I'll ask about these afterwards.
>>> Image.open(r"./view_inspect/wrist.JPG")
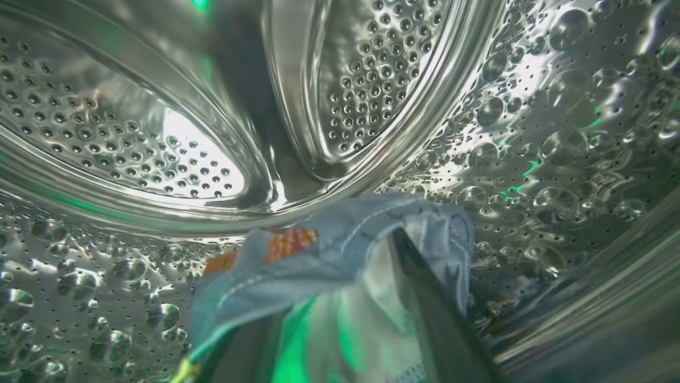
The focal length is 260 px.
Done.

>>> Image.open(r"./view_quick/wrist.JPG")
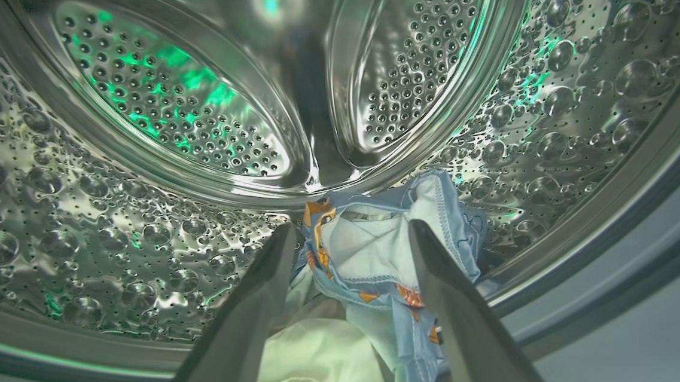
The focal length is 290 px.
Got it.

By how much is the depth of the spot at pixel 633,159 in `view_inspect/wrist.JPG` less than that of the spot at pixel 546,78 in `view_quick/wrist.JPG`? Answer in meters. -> 0.119
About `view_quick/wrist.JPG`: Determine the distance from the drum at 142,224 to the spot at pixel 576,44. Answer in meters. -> 0.437
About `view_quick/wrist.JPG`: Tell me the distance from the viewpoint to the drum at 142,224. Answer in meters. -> 0.304
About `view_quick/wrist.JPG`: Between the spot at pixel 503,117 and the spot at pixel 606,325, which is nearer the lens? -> spot at pixel 606,325
